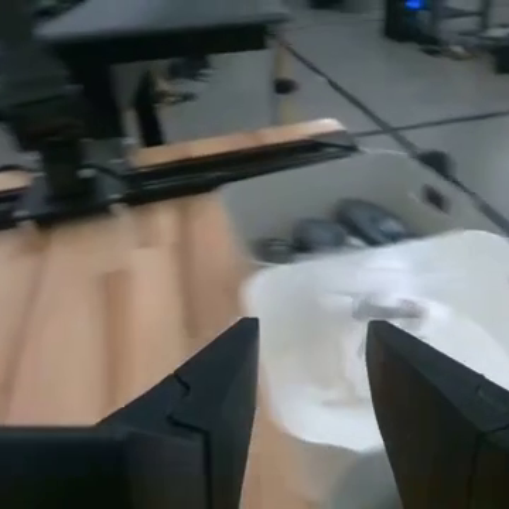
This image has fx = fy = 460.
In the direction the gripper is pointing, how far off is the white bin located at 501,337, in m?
Roughly 0.204 metres ahead of the tips.

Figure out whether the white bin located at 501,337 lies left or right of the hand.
Looks like right.

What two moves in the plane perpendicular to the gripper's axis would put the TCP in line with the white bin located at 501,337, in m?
It's 0.156 metres right and 0.120 metres down.

